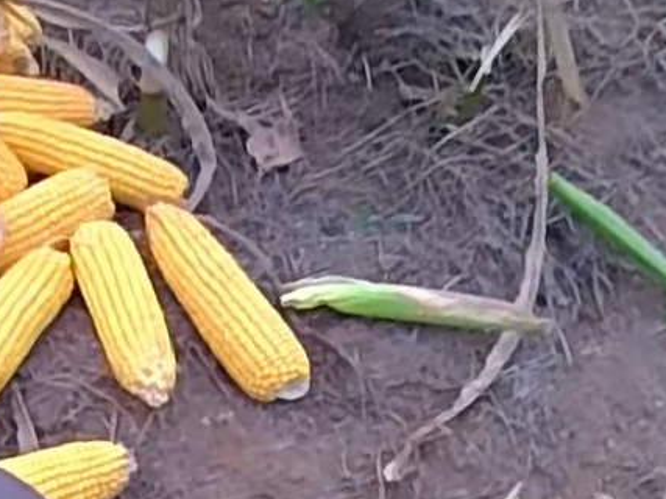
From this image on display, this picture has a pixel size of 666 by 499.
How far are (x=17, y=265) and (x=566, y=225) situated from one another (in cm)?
50.0

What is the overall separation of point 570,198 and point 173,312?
383 millimetres

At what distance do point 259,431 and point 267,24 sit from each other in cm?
52.2

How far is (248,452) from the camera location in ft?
2.81

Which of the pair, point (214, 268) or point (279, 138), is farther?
point (279, 138)

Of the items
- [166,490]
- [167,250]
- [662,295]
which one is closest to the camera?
[166,490]

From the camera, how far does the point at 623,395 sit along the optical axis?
0.94 metres

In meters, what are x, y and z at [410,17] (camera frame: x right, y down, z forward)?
(0.082, -0.249, 1.179)

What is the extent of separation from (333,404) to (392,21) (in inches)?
18.77

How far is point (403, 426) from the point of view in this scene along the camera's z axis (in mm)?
875

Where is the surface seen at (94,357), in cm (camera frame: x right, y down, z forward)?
(-20.1, 9.1, 87.9)

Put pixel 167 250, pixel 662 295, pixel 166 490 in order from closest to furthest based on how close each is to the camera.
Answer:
pixel 166 490 < pixel 167 250 < pixel 662 295

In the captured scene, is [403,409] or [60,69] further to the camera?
[60,69]

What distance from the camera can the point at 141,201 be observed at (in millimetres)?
971

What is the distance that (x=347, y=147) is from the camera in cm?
110.9

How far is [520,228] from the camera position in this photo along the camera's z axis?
1005mm

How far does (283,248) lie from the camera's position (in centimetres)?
98.0

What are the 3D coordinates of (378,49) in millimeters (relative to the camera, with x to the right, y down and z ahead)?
(47, -215, 1170)

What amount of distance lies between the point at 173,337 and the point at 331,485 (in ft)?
0.60

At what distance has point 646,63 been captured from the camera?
124.4 centimetres

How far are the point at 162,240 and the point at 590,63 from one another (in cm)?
55.4

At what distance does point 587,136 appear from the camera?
117.0cm

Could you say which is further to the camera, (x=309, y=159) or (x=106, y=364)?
(x=309, y=159)
